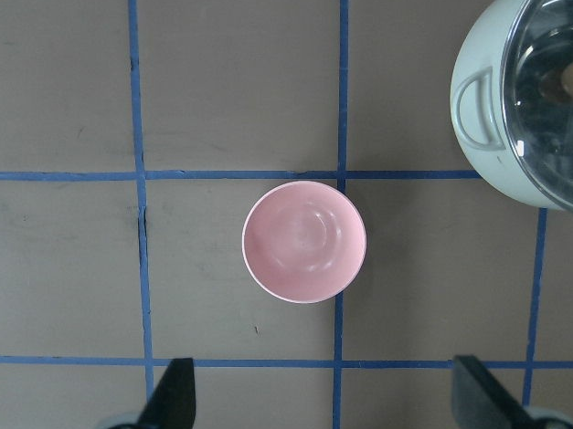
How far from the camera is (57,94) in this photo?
1.628 feet

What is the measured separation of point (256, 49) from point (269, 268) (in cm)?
25.2

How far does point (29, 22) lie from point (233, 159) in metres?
0.281

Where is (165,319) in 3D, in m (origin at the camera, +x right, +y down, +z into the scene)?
(-0.151, 0.131, 0.532)

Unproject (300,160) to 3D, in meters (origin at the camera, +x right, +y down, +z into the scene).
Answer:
(0.016, -0.064, 0.499)

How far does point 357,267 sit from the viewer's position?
1.501ft

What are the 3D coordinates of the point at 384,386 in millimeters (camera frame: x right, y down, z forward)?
(124, 219, 537)

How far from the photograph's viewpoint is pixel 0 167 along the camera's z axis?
1.675 ft

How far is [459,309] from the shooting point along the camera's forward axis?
52.0cm

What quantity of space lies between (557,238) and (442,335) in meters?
0.179

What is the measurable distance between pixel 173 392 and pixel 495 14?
16.51 inches

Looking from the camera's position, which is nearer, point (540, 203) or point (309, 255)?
point (540, 203)

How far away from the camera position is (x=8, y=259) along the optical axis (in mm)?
527

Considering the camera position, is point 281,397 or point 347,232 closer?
point 347,232

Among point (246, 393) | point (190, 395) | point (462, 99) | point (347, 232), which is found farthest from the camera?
point (246, 393)

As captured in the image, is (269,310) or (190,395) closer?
(190,395)

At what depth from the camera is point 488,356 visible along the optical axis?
20.76 inches

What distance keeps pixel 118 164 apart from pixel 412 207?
355 millimetres

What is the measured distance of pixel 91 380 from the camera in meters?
0.547

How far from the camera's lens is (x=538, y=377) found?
530 mm

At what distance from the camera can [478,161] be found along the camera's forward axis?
0.437 meters

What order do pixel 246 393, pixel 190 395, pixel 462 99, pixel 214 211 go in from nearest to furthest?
pixel 190 395
pixel 462 99
pixel 214 211
pixel 246 393

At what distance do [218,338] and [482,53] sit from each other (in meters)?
0.429
